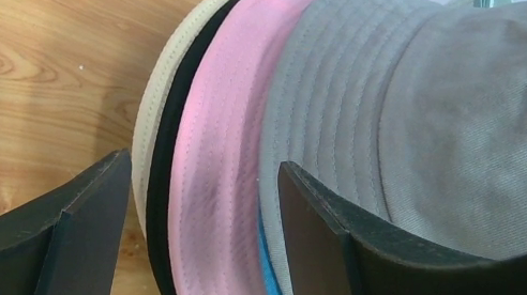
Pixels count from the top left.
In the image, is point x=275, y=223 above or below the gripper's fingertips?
below
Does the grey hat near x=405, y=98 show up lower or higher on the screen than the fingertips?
higher
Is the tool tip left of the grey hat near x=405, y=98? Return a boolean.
true
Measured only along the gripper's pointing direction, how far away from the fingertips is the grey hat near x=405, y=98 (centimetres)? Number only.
3.3
